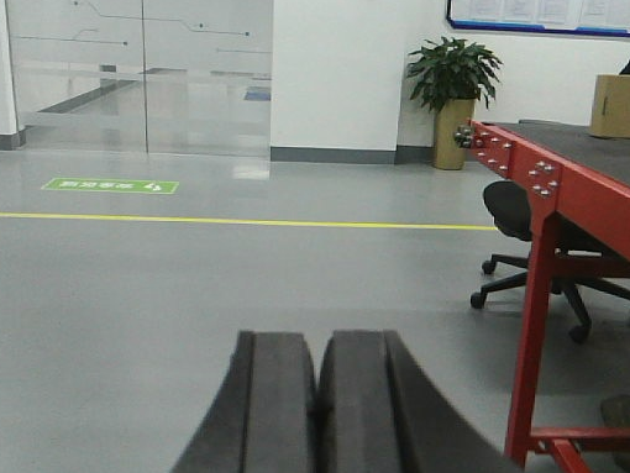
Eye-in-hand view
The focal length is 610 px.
Input: Between the surface at (x=4, y=330) and the red table located at (x=614, y=199), what's closest to the camera?
Output: the red table located at (x=614, y=199)
Input: what depth is the surface at (x=560, y=341) at
Round it.
Output: 7 feet
Input: Which one is closer up, the surface at (x=424, y=96) or the surface at (x=300, y=269)?
Output: the surface at (x=300, y=269)
Input: Is the surface at (x=342, y=12) farther from the camera than the surface at (x=471, y=276), or is it the other way around?
Output: the surface at (x=342, y=12)
Input: From the camera, how far is the surface at (x=407, y=301)? Round it.
Output: 8 feet
